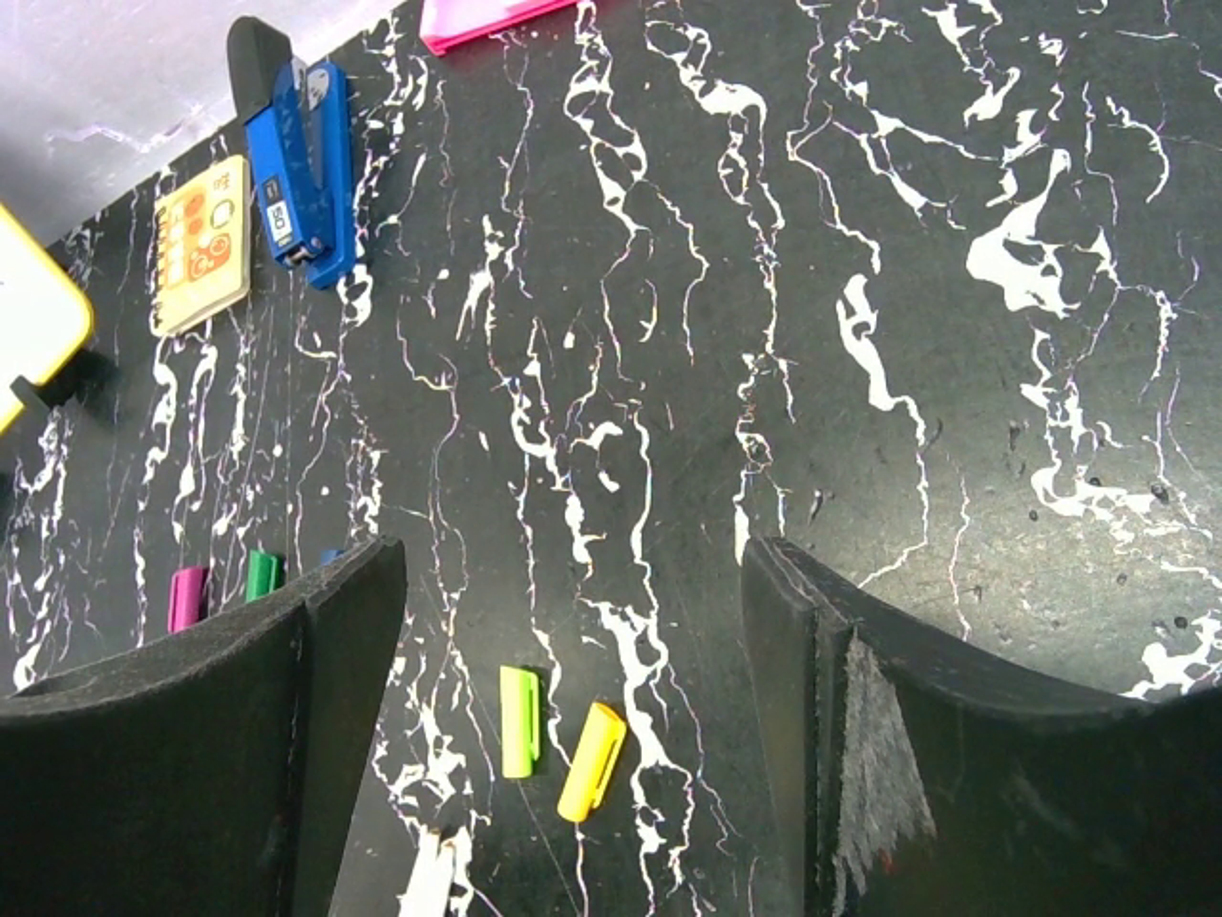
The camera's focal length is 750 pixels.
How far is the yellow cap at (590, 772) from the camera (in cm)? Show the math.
True span: about 4.2 cm
Endpoints: (574, 820), (612, 709)
Span in pixels = sqrt((612 - 574)^2 + (820 - 709)^2) = 117 px
Distance from the camera = focal length * true span / span in pixels = 750 * 4.2 / 117 = 26.9 cm
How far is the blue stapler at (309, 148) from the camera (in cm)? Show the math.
True span: about 5.8 cm
Endpoints: (251, 158), (351, 141)
Span in pixels = sqrt((351 - 251)^2 + (158 - 141)^2) = 101 px
Distance from the camera = focal length * true span / span in pixels = 750 * 5.8 / 101 = 43.1 cm
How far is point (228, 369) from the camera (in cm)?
44.7
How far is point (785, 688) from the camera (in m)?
0.116
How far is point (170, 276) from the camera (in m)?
0.480
